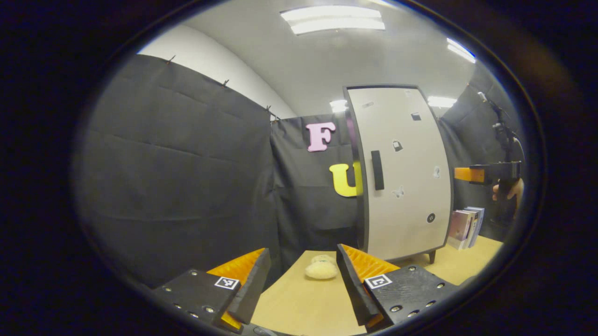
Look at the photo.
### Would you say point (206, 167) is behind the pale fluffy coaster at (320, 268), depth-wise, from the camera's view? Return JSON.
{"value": true}

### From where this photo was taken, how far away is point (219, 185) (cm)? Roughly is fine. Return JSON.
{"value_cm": 84}

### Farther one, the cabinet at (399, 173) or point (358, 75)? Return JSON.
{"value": "point (358, 75)"}

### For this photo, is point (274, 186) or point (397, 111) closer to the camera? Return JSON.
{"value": "point (397, 111)"}

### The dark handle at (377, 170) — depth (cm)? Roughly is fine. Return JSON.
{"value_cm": 50}

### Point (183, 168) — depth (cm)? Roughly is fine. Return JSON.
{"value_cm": 63}

